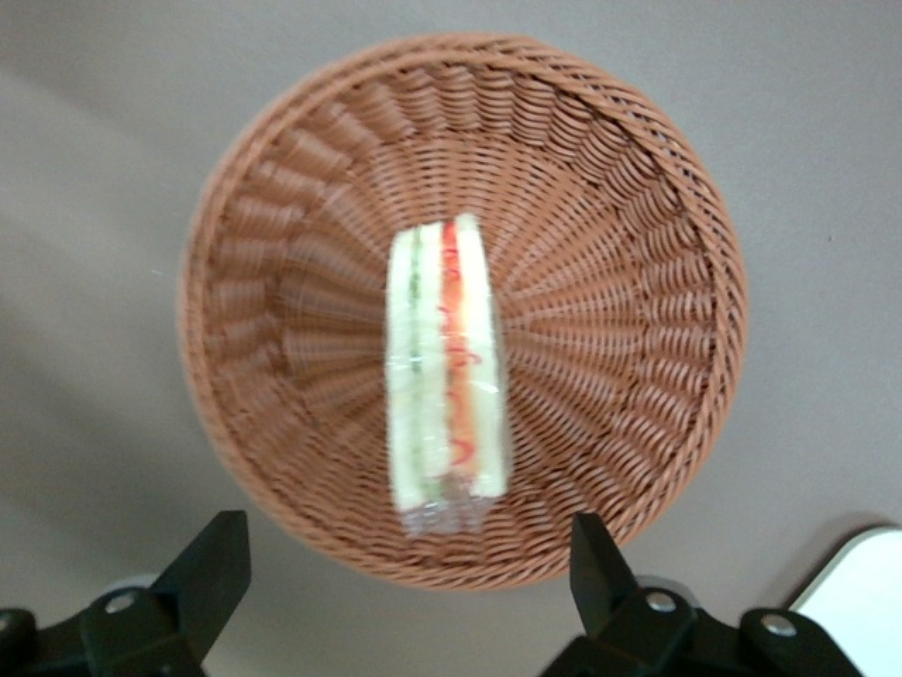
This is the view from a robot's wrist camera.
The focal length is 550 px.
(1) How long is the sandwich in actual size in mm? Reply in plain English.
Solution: About 154 mm.
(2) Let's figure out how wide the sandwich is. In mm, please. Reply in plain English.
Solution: 52 mm
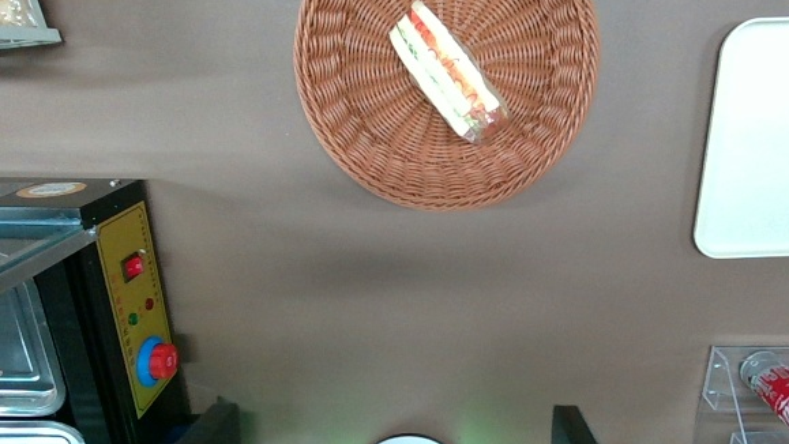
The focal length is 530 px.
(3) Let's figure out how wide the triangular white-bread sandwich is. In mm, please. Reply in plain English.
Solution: 53 mm
